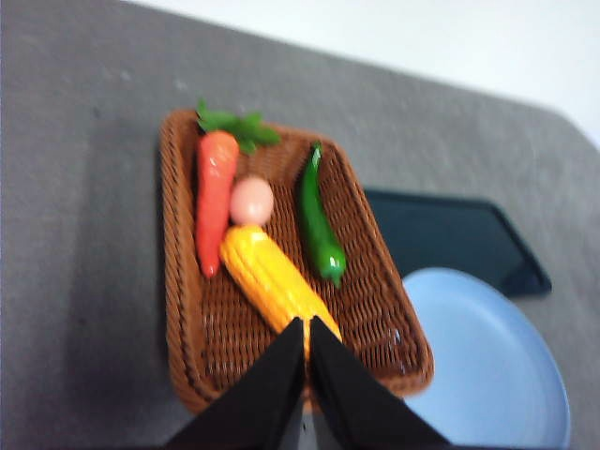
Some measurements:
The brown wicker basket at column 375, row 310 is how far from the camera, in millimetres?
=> about 377 mm
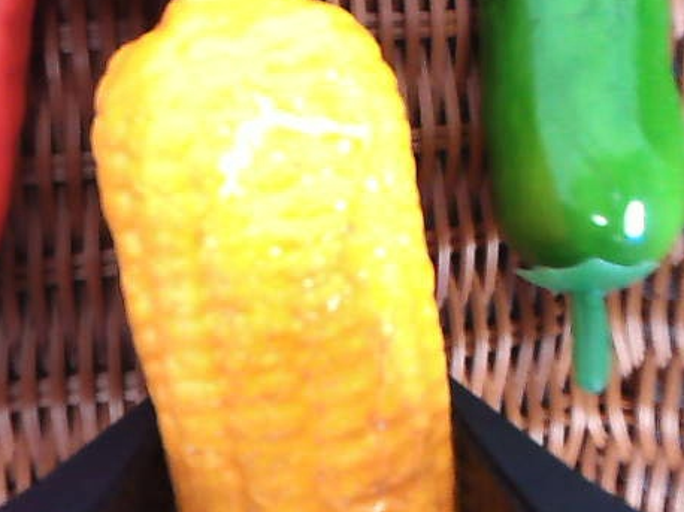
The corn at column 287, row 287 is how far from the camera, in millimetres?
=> about 79 mm
